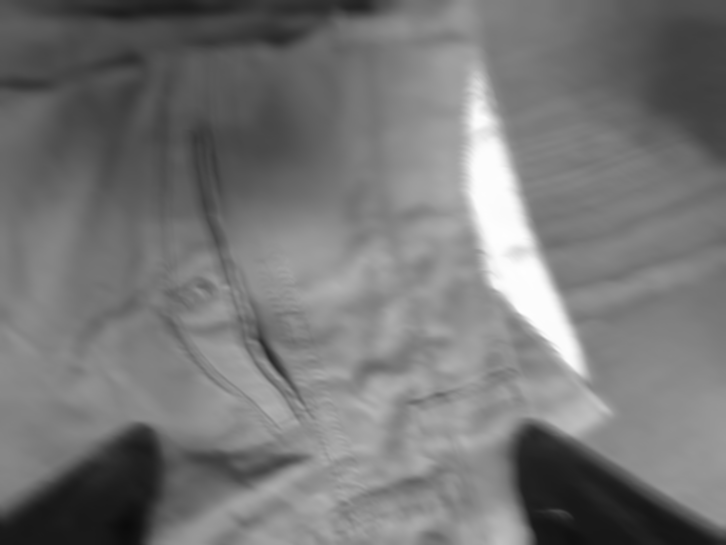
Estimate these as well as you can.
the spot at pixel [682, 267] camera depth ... 309 mm
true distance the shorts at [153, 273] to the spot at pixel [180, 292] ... 15 mm
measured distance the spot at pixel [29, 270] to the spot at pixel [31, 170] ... 44 mm
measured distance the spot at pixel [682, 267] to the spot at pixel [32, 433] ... 363 mm
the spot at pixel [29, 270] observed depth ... 205 mm
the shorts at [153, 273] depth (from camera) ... 216 mm
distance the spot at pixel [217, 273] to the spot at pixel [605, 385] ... 230 mm
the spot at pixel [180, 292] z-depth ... 219 mm
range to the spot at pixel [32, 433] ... 206 mm
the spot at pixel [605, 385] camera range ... 293 mm
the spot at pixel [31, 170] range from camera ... 207 mm
